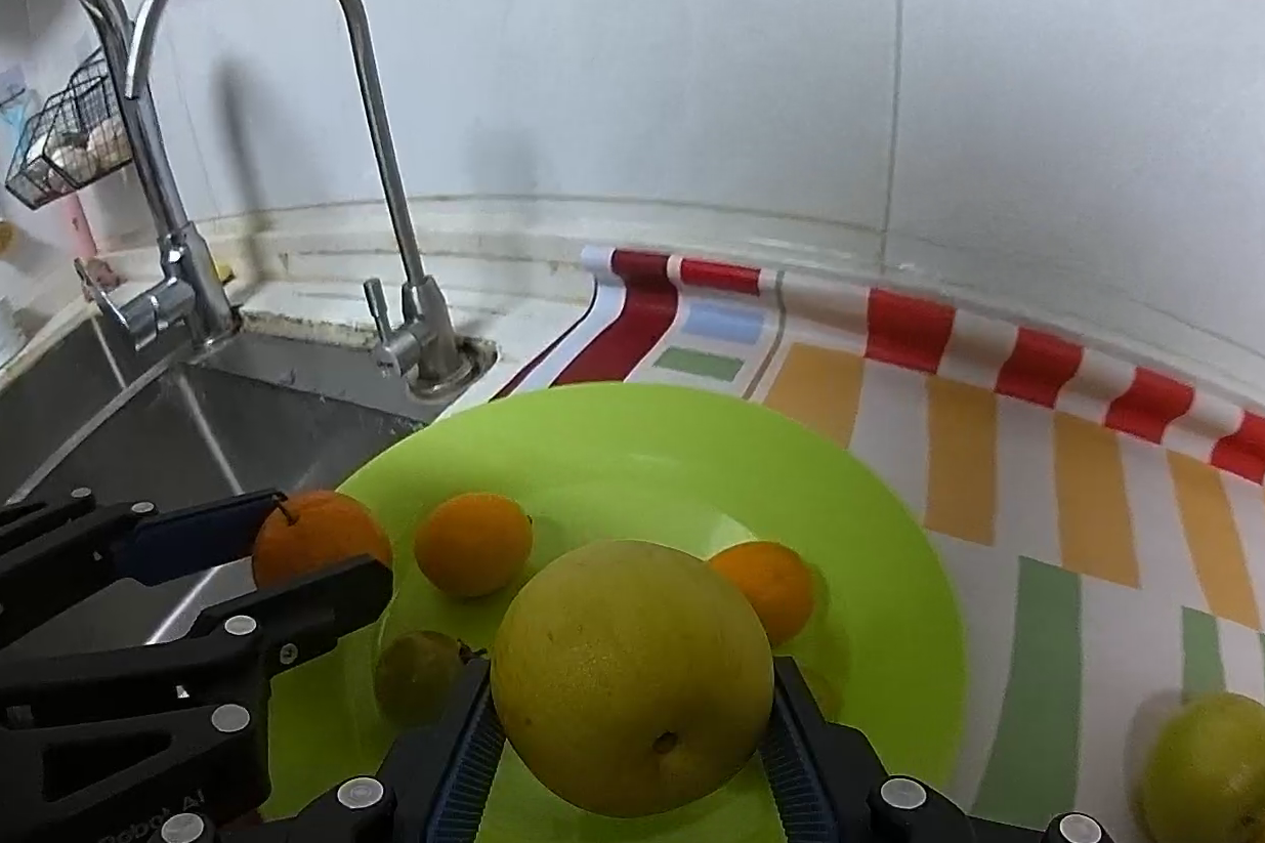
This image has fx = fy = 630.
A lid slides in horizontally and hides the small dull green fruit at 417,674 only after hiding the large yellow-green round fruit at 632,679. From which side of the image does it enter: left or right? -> right
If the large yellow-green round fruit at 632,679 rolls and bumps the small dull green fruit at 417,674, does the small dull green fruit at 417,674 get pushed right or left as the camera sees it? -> left
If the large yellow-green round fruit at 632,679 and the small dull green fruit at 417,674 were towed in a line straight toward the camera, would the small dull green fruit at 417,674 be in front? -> no
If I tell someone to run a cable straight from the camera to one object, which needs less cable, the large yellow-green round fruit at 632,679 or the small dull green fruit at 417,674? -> the large yellow-green round fruit
